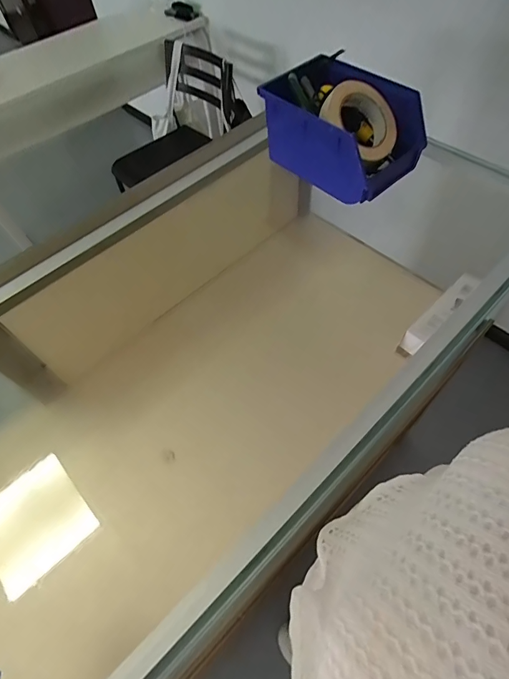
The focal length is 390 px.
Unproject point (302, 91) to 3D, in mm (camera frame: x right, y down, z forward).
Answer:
(72, -370, 577)

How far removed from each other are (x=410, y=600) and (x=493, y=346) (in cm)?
135.3

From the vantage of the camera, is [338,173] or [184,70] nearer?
[338,173]

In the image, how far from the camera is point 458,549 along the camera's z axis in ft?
0.736

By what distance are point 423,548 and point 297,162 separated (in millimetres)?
535

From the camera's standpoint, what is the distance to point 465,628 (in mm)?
190

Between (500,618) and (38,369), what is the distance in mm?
694

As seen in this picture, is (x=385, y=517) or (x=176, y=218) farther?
(x=176, y=218)

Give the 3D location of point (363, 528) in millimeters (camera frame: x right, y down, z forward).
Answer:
(97, 167, 342)

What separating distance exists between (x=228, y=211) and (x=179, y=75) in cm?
117.2

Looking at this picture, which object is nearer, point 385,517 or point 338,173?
point 385,517

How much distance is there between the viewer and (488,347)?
1.343 metres

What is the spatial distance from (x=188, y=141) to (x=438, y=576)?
1825 millimetres

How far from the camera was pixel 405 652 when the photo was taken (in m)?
0.198

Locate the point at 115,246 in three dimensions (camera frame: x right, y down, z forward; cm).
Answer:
(-28.2, -19.0, 78.8)

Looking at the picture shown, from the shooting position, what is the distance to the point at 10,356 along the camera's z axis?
632mm

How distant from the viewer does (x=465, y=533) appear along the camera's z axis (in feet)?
0.754

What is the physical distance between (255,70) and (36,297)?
1.276 metres

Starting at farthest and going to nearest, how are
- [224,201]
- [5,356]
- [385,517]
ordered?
[224,201] → [5,356] → [385,517]

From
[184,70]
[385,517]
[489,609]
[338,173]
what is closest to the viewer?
[489,609]

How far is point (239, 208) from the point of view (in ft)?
2.435

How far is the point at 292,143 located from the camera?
574 millimetres

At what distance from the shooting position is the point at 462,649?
0.184m
